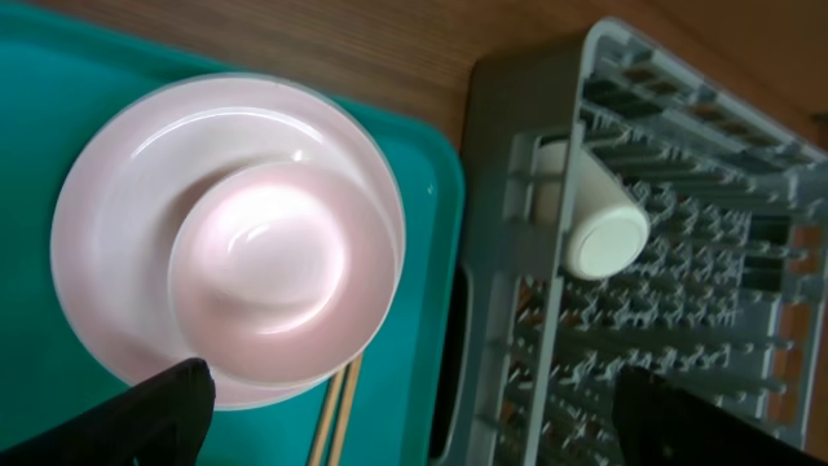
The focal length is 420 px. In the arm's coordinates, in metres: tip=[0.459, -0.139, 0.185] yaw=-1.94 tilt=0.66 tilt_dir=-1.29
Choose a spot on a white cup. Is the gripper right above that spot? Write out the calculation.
White cup: pixel (611, 221)
Where the gripper would land: (254, 269)
Gap right in the image ≈ 0.188 m
Gap up in the image ≈ 0.029 m
Image right, in the arm's axes = (cos(yaw), sin(yaw)) = (cos(-1.94), sin(-1.94)) = (-0.361, -0.933)
Image up, in the arm's axes = (-sin(yaw), cos(yaw)) = (0.933, -0.361)
Move = gap right × image right + gap up × image up = 0.188 × (-0.361, -0.933) + 0.029 × (0.933, -0.361) = (-0.041, -0.186) m
New position = tip + move = (0.459, -0.139) + (-0.041, -0.186) = (0.418, -0.325) m
Distance to move = √((-0.041)² + (-0.186)²) = 0.190 m
Lined up (within 0.02 m)? 0.190 ≥ 0.02, so no
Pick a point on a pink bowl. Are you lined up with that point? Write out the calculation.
Pink bowl: pixel (286, 264)
Where the gripper would land: (254, 269)
Gap right in the image ≈ 0.020 m
Gap up in the image ≈ 0.001 m
Image right, in the arm's axes = (cos(yaw), sin(yaw)) = (cos(-1.94), sin(-1.94)) = (-0.361, -0.933)
Image up, in the arm's axes = (-sin(yaw), cos(yaw)) = (0.933, -0.361)
Move = gap right × image right + gap up × image up = 0.020 × (-0.361, -0.933) + 0.001 × (0.933, -0.361) = (-0.006, -0.019) m
New position = tip + move = (0.459, -0.139) + (-0.006, -0.019) = (0.453, -0.158) m
Distance to move = √((-0.006)² + (-0.019)²) = 0.01992 m
Lined up (within 0.02 m)? 0.01992 < 0.02, so yes
